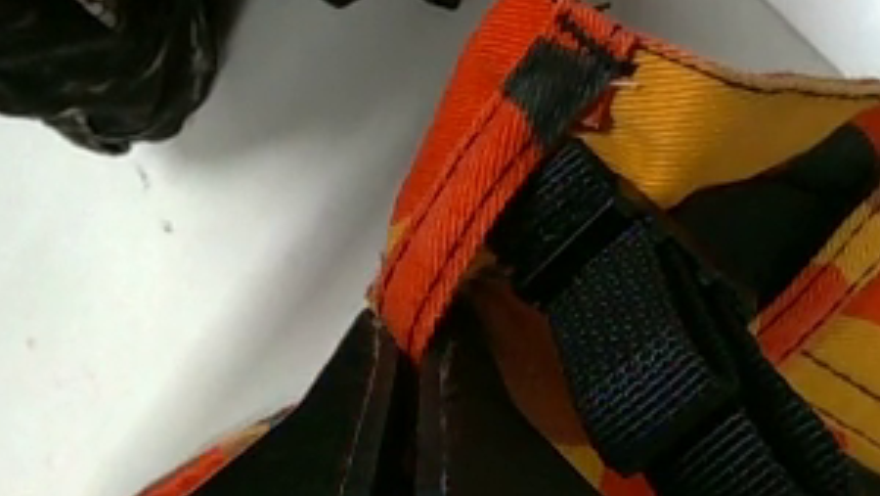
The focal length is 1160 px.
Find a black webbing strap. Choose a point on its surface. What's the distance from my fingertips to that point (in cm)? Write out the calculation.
Where the fingertips would meet: at (422, 332), depth ≈ 14.9 cm
Black webbing strap: at (682, 406), depth ≈ 11.5 cm
Forward = object depth − fingertip depth = 11.5 − 14.9 = -3.4 cm
Right of the fingertips ≈ 2.7 cm
Down from the fingertips ≈ 0.3 cm
Straight-line distance = √(forward² + right² + down²) = √((-3.4)² + 2.7² + 0.3²) = 4.4 cm
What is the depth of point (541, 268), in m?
0.12
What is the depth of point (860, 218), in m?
0.15
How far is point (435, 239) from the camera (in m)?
0.12
